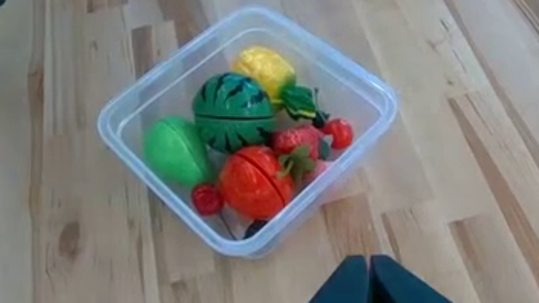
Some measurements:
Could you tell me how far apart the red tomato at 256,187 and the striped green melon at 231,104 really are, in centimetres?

7 cm

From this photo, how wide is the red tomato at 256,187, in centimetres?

5 cm

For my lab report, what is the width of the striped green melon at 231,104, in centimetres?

6 cm

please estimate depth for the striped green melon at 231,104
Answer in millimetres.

365 mm

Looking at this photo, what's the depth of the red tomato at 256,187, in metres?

0.35 m

